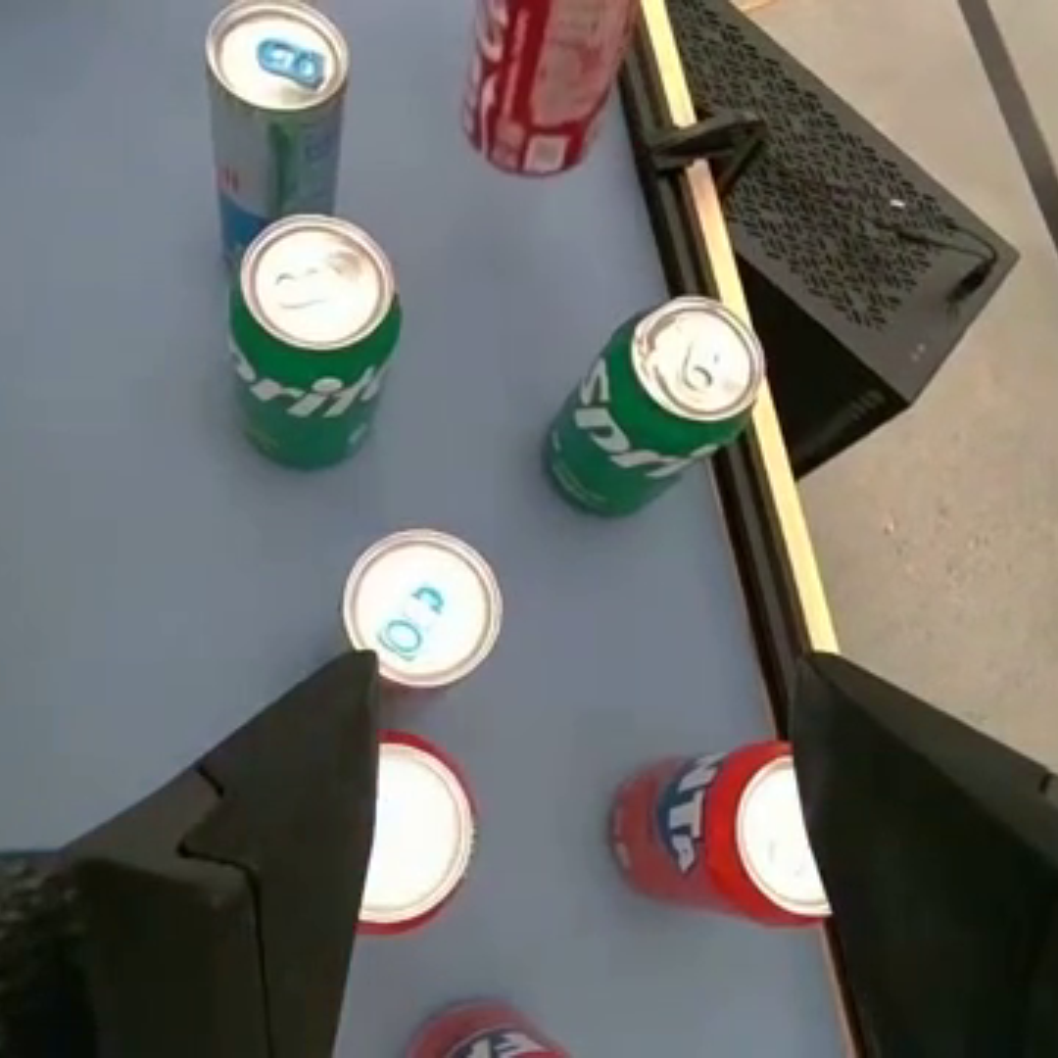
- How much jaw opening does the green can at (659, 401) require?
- Something like 58 millimetres.
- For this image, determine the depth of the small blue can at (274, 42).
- 357 millimetres or so.
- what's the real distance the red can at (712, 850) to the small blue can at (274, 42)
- ~335 millimetres
